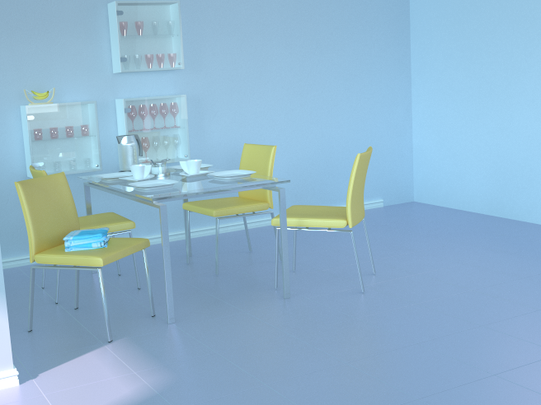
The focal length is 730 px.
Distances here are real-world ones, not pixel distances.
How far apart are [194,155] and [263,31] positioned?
1.05m

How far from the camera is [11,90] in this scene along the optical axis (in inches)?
175

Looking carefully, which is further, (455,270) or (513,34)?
(513,34)

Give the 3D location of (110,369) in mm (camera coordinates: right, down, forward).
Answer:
(-626, 653, 2826)

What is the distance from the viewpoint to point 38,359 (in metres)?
2.96

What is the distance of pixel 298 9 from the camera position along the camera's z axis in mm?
5458

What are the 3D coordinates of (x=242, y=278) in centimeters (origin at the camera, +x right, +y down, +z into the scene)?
(-15, 42, 407)

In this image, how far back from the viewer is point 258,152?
4434 mm

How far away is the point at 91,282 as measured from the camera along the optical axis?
411cm

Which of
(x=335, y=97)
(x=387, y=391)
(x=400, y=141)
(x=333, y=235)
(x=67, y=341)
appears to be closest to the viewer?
(x=387, y=391)

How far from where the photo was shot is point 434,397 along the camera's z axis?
2496 mm

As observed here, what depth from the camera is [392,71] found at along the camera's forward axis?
5.99 m

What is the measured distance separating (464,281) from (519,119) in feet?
5.88

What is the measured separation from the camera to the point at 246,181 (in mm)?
3625

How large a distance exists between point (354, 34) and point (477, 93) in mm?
1034

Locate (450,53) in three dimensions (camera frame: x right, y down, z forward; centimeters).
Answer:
(136, -113, 566)

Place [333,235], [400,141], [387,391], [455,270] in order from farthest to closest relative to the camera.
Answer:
[400,141], [333,235], [455,270], [387,391]

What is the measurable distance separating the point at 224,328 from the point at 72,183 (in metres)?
1.96

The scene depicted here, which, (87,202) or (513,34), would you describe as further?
(513,34)

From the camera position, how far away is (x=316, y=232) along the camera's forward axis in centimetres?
520

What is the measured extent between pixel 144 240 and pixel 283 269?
714 mm

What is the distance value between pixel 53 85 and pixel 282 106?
1733mm

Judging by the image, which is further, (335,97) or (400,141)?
(400,141)
